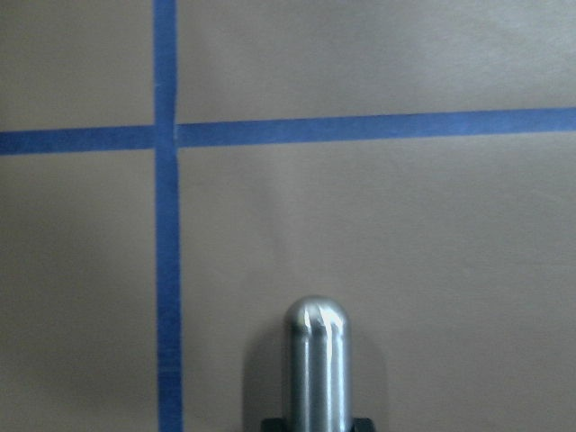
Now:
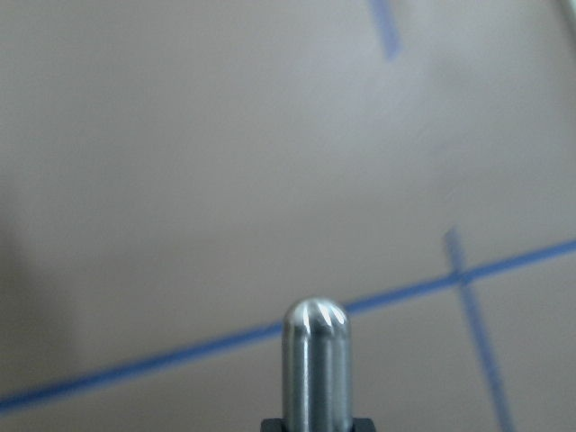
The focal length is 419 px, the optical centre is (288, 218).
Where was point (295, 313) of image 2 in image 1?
moved
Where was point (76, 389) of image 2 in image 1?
[437, 126]
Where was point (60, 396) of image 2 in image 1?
[411, 132]
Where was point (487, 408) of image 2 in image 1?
out of view
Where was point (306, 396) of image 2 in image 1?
moved
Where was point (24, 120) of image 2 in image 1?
out of view
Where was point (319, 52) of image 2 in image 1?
out of view
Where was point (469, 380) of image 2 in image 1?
out of view
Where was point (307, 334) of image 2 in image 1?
moved
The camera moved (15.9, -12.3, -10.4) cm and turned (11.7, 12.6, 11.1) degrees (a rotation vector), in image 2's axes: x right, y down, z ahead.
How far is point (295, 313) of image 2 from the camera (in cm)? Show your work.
In image 1: it moved, so can't triangulate
Depth ~ 13.0 cm
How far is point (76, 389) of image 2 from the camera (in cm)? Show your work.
In image 1: (437, 126)
Lens distortion: small
Without the rotation = (437, 126) rotated by (-11.7, -12.6, -11.1) degrees = (326, 199)
Disparity in x = 326 - 76 = 250 px
Pixels from centre = 326 - 288 = 38 px
Depth = (focal length * move right - pixels from centre * move ahead) / disparity = (419 * 15.9 - 38 * (-10.4)) / 250 = (6662.1 - (-395.2)) / 250 = 7057.3 / 250 = 28.2 cm
